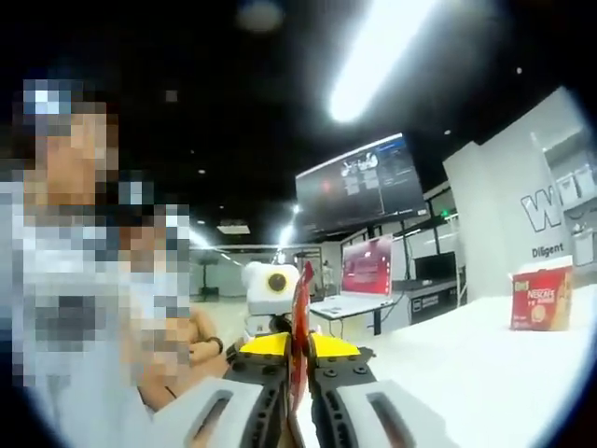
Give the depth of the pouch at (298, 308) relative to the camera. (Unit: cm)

10.3 cm

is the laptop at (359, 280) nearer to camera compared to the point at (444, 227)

Yep

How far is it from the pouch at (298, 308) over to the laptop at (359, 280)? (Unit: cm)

76.4 cm

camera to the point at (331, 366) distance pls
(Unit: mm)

72 mm

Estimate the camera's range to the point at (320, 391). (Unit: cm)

5.6 cm

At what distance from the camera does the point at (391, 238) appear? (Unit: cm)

67.6 cm

